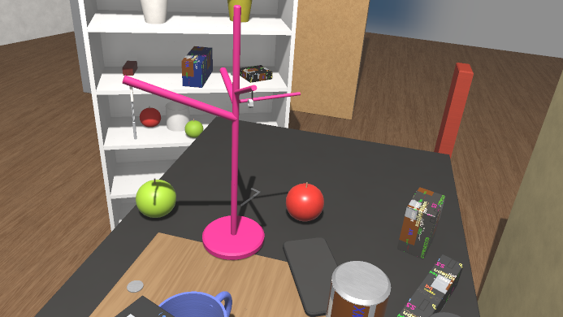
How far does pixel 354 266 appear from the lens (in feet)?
1.921

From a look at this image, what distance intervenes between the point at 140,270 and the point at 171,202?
13.4 centimetres

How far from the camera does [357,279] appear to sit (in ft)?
1.857

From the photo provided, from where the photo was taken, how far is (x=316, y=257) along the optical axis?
0.745 m

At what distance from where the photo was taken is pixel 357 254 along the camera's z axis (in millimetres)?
769

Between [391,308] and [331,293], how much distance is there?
155 mm

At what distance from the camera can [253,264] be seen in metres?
0.735

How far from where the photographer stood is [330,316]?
580mm

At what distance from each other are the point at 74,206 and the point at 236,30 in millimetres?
1557

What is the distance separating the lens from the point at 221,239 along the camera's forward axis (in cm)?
76.2

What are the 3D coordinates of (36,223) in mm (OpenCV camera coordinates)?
(-932, 245, 1794)

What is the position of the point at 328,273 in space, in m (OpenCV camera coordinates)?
(0.074, 0.180, 0.715)

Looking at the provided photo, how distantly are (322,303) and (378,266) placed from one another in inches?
5.36

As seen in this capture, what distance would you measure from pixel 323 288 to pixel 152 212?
32.1cm

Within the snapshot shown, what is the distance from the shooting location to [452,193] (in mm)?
951

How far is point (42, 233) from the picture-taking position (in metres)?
1.744

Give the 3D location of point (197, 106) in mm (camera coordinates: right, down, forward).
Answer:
(-117, -72, 637)
